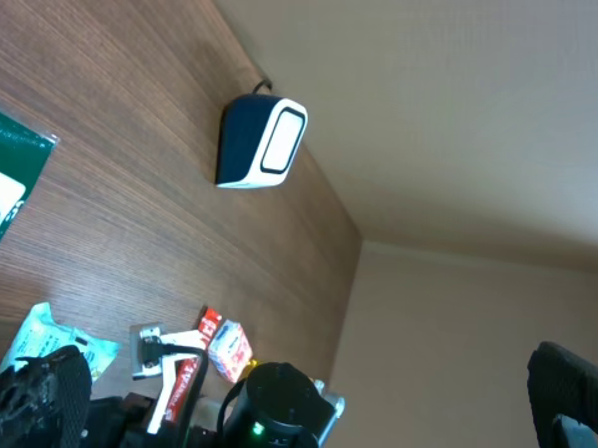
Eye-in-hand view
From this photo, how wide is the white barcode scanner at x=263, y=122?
~103 millimetres
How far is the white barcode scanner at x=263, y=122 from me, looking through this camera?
~464 millimetres
